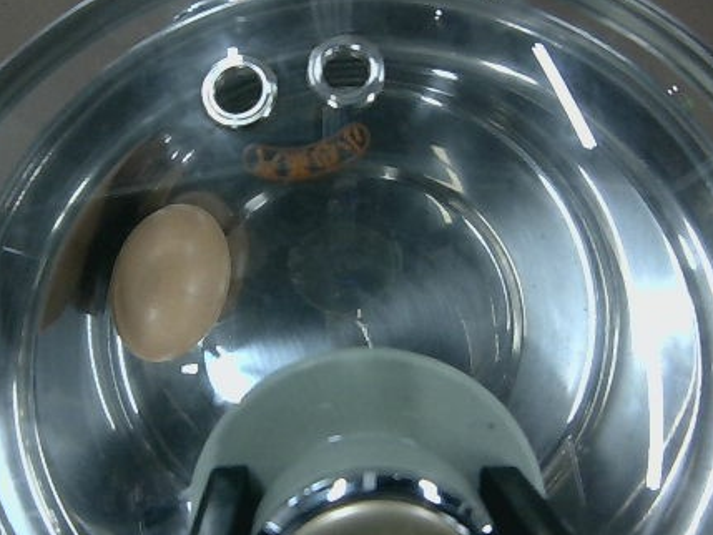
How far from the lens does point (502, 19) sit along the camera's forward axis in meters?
0.203

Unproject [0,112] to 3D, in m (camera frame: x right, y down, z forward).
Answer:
(-0.088, -0.038, 0.183)

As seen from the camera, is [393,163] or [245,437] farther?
[393,163]

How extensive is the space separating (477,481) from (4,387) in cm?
14.2

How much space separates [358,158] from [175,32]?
3.78 inches

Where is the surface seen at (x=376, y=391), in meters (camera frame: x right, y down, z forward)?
(0.004, 0.025, 0.156)

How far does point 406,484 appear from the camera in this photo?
13.3cm

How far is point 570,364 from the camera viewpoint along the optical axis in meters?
0.288

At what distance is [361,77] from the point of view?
0.771 ft

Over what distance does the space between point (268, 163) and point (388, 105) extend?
0.047m

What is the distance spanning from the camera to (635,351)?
0.267 metres

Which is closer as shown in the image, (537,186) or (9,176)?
(9,176)

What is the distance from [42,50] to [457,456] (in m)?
0.135

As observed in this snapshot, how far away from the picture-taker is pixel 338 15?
0.678ft

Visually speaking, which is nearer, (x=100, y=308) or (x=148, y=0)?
(x=148, y=0)

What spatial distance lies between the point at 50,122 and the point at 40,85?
0.011 m

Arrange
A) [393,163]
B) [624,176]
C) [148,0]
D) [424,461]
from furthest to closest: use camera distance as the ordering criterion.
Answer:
[393,163] > [624,176] > [148,0] > [424,461]

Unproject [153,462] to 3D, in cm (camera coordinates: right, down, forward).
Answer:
(-6.9, 6.7, 26.3)

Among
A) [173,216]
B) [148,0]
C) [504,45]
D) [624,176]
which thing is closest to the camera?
[148,0]

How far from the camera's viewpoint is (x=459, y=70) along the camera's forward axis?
0.228 m

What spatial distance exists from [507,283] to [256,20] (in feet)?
0.473

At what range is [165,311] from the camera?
0.861ft

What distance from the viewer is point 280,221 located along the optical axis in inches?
11.22
